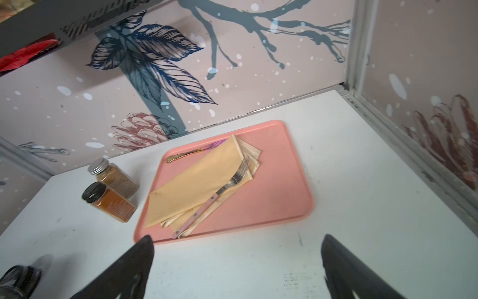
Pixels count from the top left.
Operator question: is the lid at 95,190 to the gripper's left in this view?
yes
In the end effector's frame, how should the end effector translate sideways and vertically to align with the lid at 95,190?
left: 30.1 centimetres; down: 14.4 centimetres
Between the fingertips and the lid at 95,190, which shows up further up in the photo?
the lid at 95,190
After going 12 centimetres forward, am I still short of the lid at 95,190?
yes
